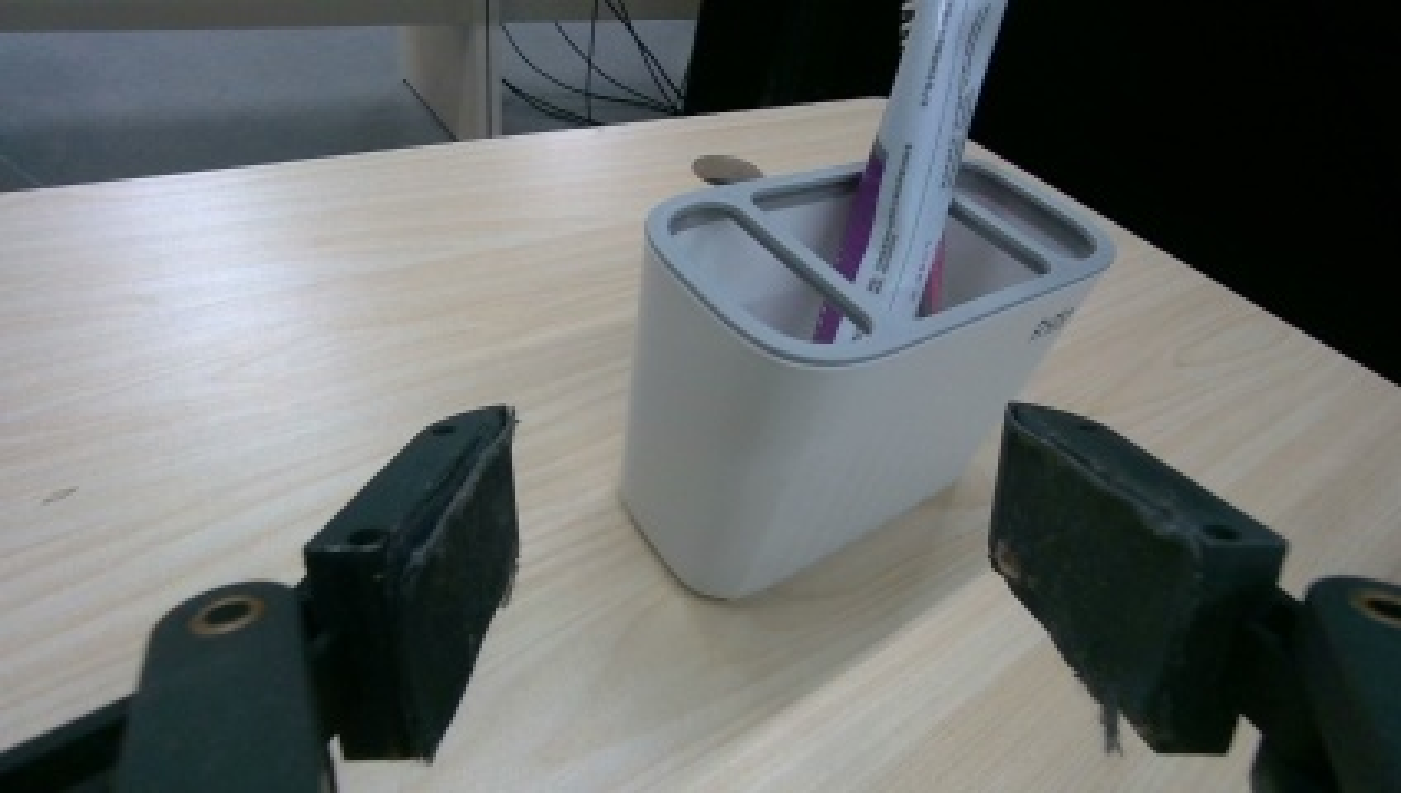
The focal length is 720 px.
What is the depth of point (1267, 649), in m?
0.064
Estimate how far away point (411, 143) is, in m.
1.703
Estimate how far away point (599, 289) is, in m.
0.356
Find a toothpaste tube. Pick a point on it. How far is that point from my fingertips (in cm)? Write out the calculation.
Where the fingertips would meet: at (765, 437), depth ≈ 11.2 cm
Toothpaste tube: at (893, 239), depth ≈ 22.3 cm
Ahead = object depth − fingertip depth = 22.3 − 11.2 = 11.1 cm
Right of the fingertips ≈ 5.1 cm
Down from the fingertips ≈ -5.5 cm
Total distance = √(ahead² + right² + down²) = √(11.1² + 5.1² + (-5.5)²) = 13.4 cm
